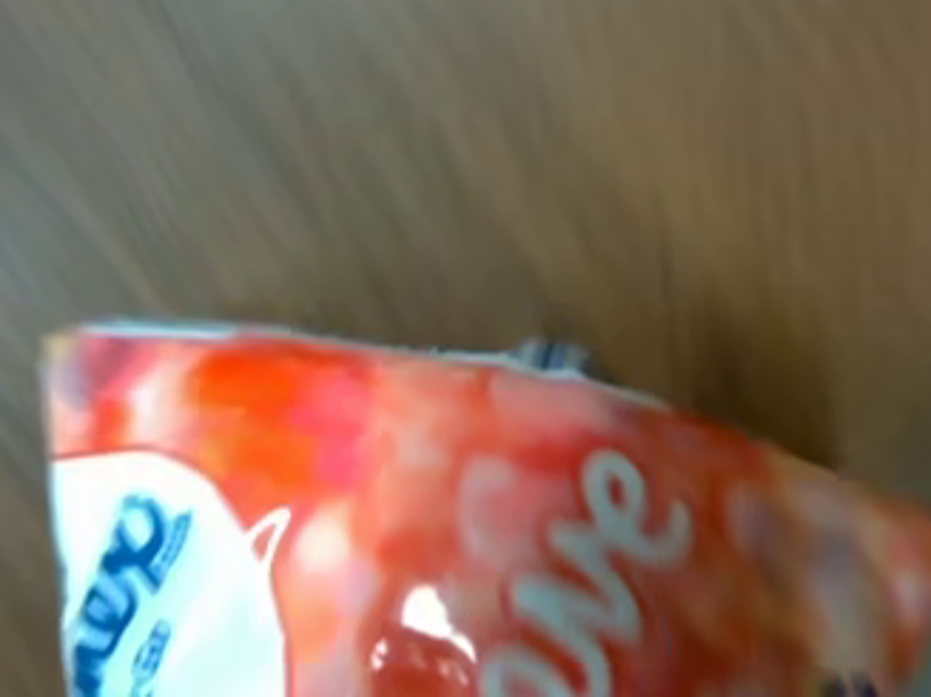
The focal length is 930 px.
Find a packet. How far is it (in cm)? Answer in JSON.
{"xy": [493, 632], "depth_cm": 5.5}
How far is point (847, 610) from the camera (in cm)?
6.2
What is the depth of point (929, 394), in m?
0.08
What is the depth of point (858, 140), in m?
0.08
